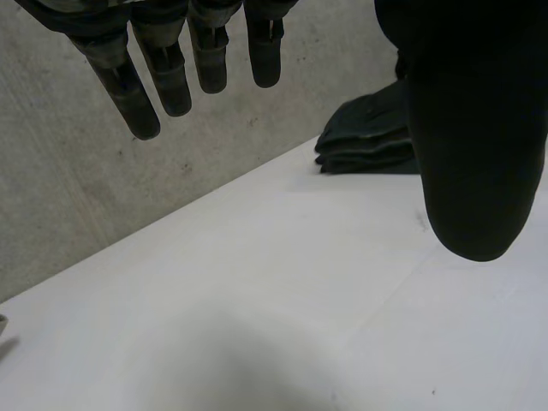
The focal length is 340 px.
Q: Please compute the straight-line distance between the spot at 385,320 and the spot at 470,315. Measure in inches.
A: 2.3 inches
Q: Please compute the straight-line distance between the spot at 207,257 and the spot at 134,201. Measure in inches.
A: 11.7 inches
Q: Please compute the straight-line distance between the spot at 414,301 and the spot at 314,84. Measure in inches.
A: 31.3 inches
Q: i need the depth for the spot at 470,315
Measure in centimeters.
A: 23.7 centimeters
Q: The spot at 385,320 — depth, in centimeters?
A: 25.6 centimeters
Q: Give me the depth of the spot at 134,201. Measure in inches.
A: 26.3 inches
